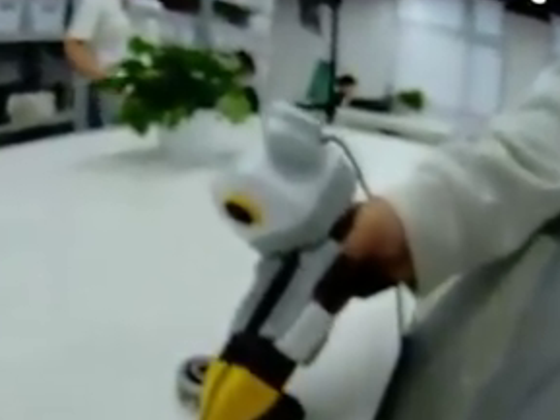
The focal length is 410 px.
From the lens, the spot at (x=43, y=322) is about 31.2cm away.
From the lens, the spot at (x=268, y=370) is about 21.3cm away.
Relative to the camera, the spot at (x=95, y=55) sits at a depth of 153.7cm.
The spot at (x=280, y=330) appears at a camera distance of 22.1cm.
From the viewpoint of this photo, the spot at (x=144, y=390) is 26.1cm away.
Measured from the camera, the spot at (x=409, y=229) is 27.6cm away.
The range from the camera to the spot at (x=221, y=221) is 60.4cm.
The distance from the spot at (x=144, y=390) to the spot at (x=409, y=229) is 21.8cm.
